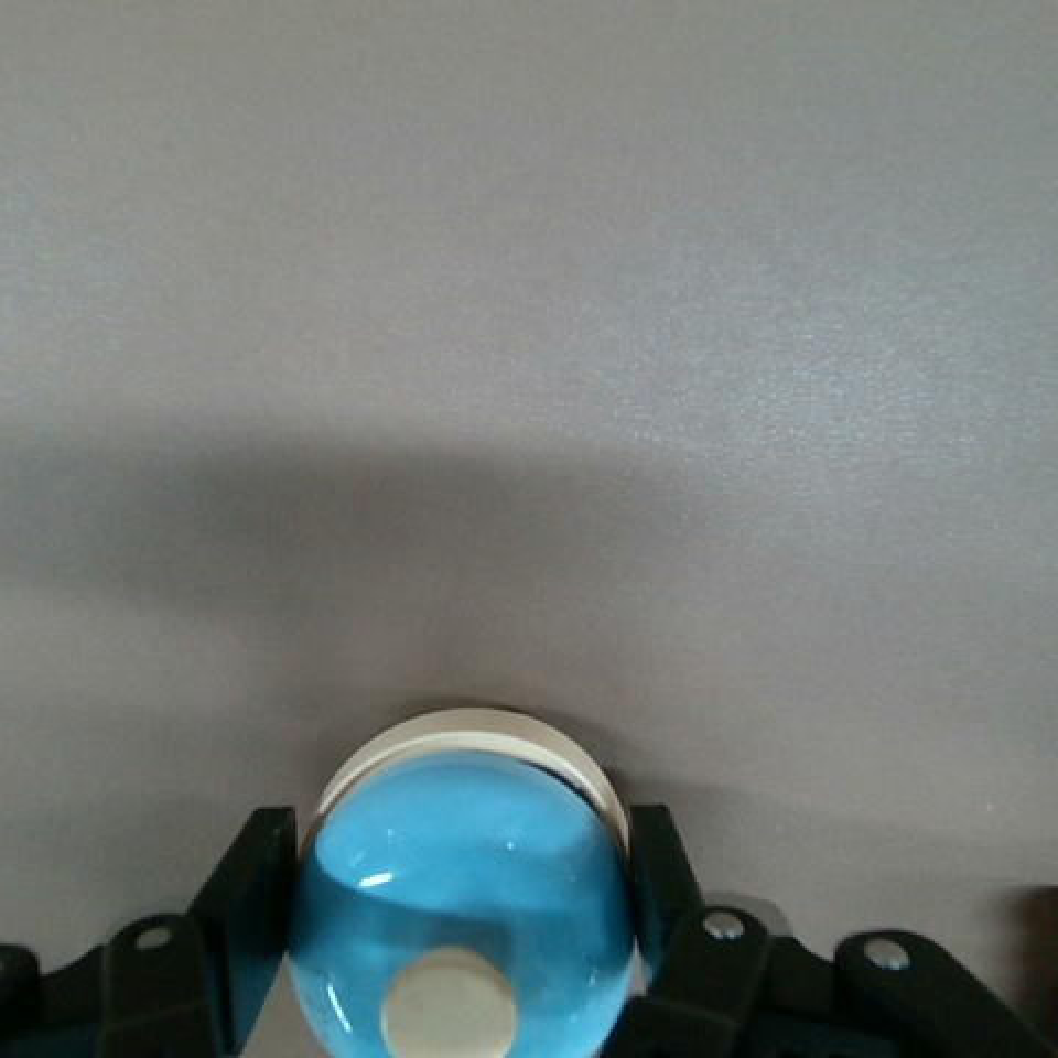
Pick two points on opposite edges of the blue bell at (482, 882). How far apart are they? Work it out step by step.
True span ≈ 5.3 cm
Edges: (298, 882), (629, 882)
Apparent span = 629 - 298 = 331 px
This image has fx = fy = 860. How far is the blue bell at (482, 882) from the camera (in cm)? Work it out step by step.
Depth = focal length · true span / apparent span = 860 · 5.3 / 331 = 13.8 cm
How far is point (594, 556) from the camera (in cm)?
16.3
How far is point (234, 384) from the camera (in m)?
0.164
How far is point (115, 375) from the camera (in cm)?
16.5
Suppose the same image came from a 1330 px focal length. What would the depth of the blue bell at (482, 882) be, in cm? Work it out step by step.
Depth = focal length · true span / apparent span = 1330 · 5.3 / 331 = 21.3 cm
